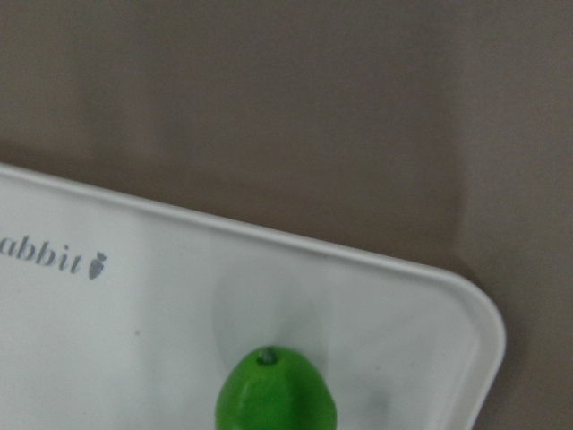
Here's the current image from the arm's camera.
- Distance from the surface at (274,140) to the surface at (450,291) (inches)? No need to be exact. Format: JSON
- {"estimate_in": 4}
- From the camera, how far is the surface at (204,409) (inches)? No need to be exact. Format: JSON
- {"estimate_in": 9}
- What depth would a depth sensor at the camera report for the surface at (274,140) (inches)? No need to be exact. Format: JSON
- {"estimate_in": 7}
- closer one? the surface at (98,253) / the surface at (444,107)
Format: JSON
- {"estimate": "surface at (444,107)"}
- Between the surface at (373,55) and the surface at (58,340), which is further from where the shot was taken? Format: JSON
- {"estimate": "surface at (58,340)"}
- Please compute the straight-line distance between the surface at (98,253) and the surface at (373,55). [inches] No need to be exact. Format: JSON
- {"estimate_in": 6}
